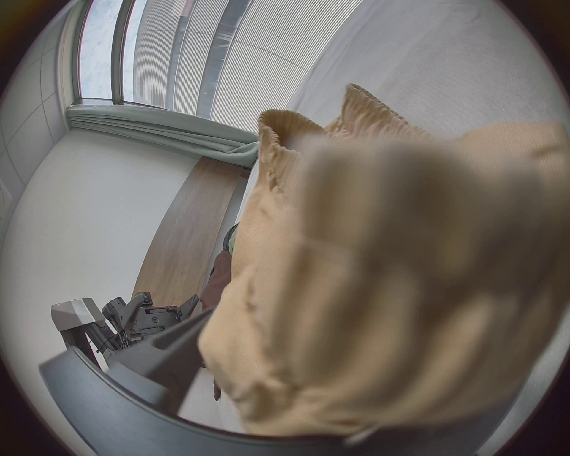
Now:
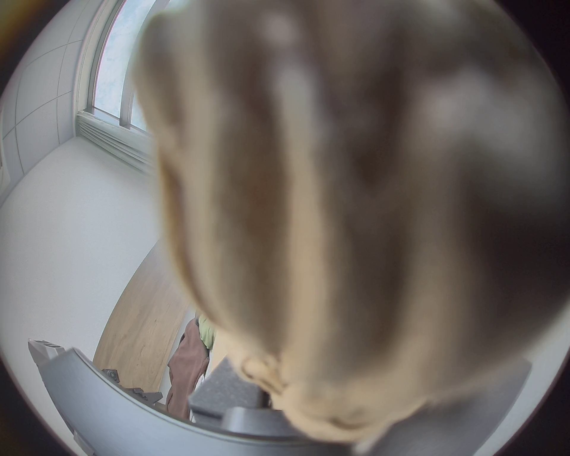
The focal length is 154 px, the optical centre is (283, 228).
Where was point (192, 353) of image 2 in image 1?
[225, 275]
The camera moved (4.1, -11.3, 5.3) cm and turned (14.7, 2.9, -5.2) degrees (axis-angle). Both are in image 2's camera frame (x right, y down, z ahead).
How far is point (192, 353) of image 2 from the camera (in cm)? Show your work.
Same point in image 1: (225, 275)
Lens distortion: too large to triangulate
Depth by eye ≈ 29.2 cm
